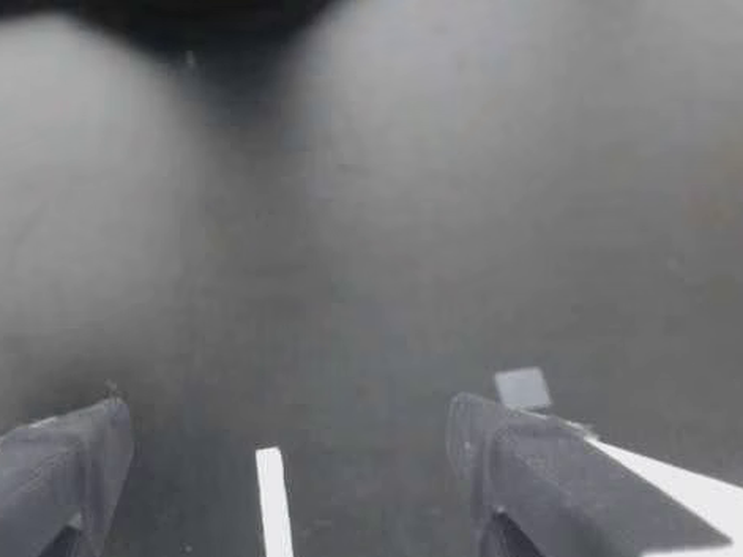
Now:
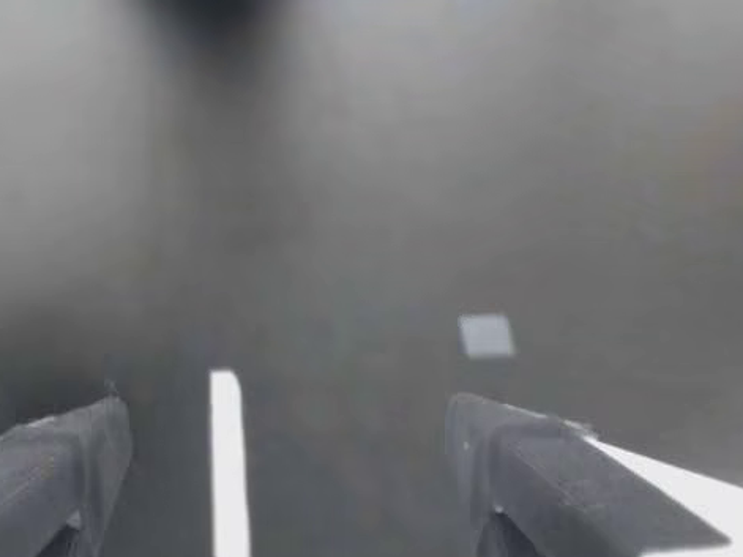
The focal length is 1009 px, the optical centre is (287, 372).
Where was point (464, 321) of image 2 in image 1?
[499, 376]
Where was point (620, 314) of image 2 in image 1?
[655, 357]
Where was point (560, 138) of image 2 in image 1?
[584, 182]
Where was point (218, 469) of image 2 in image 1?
[267, 542]
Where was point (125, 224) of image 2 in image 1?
[164, 306]
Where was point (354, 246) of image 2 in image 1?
[386, 310]
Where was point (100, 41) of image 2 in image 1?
[130, 127]
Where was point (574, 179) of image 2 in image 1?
[601, 222]
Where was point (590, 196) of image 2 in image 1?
[618, 239]
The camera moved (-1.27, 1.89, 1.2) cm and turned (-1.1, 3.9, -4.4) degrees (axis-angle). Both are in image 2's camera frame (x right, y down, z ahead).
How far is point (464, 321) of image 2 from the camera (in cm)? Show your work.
In image 1: (499, 376)
Lens distortion: small
Corrected for the turn = (499, 376) rotated by (1.1, -3.9, 4.4) degrees = (428, 370)
Parallax in y = 370 - 321 = 49 px
Pixels from centre = 370 - 372 = -2 px
Depth = (focal length * move down - pixels from centre * move ahead) / parallax = (1009 * 1.89 - (-2) * 1.2) / 49 = (1907.01 - (-2.4)) / 49 = 1909.41 / 49 = 39.0 cm
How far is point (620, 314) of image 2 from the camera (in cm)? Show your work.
In image 1: (655, 357)
Lens distortion: small
Corrected for the turn = (655, 357) rotated by (1.1, -3.9, 4.4) degrees = (580, 363)
Parallax in y = 363 - 314 = 49 px
Pixels from centre = 363 - 372 = -9 px
Depth = (focal length * move down - pixels from centre * move ahead) / parallax = (1009 * 1.89 - (-9) * 1.2) / 49 = (1907.01 - (-10.8)) / 49 = 1917.81 / 49 = 39.1 cm
